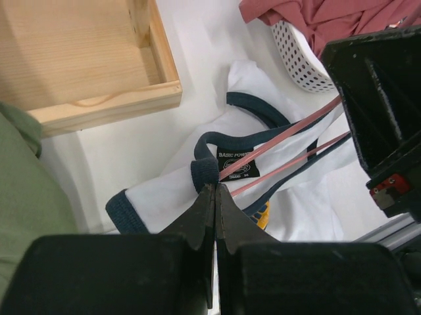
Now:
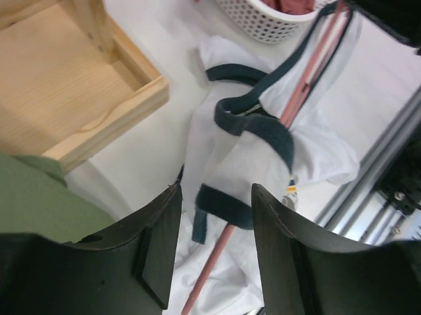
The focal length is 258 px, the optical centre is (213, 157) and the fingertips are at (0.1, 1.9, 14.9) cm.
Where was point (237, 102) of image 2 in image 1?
[229, 141]
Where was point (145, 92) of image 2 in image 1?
[156, 91]
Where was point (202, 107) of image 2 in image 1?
[207, 127]
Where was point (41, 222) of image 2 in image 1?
out of view
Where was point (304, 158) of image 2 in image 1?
[285, 220]
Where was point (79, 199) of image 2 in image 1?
[42, 170]
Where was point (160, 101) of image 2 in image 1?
[168, 104]
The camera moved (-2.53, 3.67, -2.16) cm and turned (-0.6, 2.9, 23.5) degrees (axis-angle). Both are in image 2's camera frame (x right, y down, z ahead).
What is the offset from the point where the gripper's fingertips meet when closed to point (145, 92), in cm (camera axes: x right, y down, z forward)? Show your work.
Same point in image 1: (156, 91)
Lens distortion: small
Without the rotation = (156, 91) rotated by (0.6, -2.9, -23.5) degrees = (120, 119)
Disparity in y = 119 - 92 = 27 px
Pixels from centre = 119 - 157 = -38 px
Depth = (focal length * move down - pixels from centre * move ahead) / disparity = (258 * 3.67 - (-38) * (-2.16)) / 27 = (946.86 - 82.08) / 27 = 864.78 / 27 = 32.0 cm
Right of the camera = (x - centre x) * depth / focal length = (145 - 213) * 32.0 / 258 = -8.4 cm
Down from the camera = (y - centre y) * depth / focal length = (92 - 157) * 32.0 / 258 = -8.1 cm
Offset = (right, down, depth) - fingertips = (-8.4, -8.1, 32.0) - (0.1, 1.9, 14.9) = (-8.5, -10.0, 17.1) cm
If I closed now, would that point be between the fingertips? no
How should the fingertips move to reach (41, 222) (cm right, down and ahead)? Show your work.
Same point in image 1: out of view, so can't triangulate
Depth ~ 24.6 cm
Right of the camera ~ -16.7 cm
Down from the camera ~ 6.2 cm
Offset = (right, down, depth) - fingertips = (-16.7, 6.2, 24.6) - (0.1, 1.9, 14.9) = (-16.8, 4.3, 9.7) cm
If I closed now, would that point be between the fingertips? no
